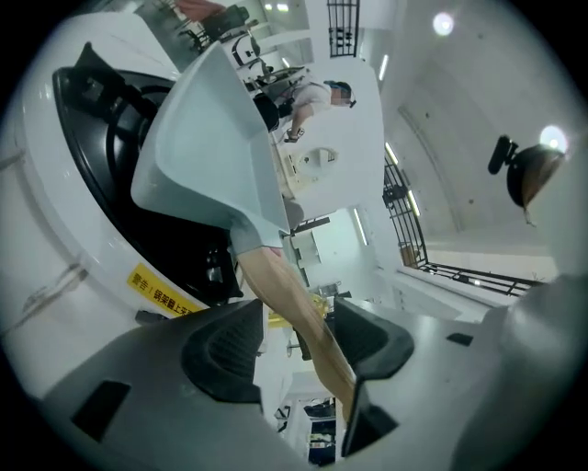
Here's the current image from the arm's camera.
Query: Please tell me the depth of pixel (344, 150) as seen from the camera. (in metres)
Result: 1.98
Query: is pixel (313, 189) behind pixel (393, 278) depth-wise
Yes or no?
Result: No.
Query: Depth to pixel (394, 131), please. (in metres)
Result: 4.95
